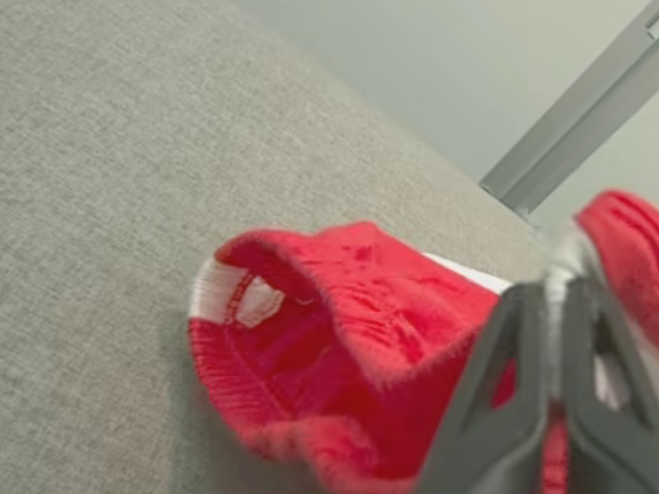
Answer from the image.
* **camera-to-point x=347, y=143 distance:** 41 centimetres.
* **camera-to-point x=233, y=42 distance:** 42 centimetres.
* **camera-to-point x=631, y=448 distance:** 7 centimetres.
* **camera-to-point x=233, y=387 distance:** 23 centimetres.
* **camera-to-point x=25, y=416 distance:** 21 centimetres.
* **camera-to-point x=186, y=445 distance:** 23 centimetres.
* **est. distance point x=233, y=42 to point x=25, y=416:** 25 centimetres.
* **point x=45, y=88 range from camera:** 30 centimetres.
